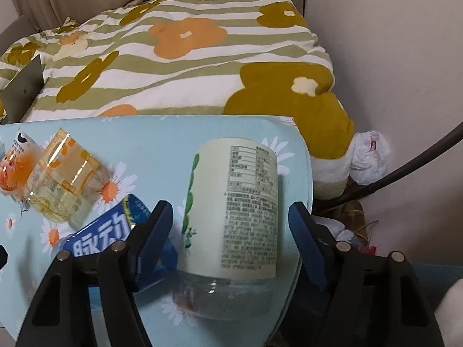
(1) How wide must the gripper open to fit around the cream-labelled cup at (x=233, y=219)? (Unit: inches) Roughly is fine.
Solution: 2
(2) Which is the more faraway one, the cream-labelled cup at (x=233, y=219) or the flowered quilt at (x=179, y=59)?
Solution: flowered quilt
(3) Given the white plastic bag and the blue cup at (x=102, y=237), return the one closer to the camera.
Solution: blue cup
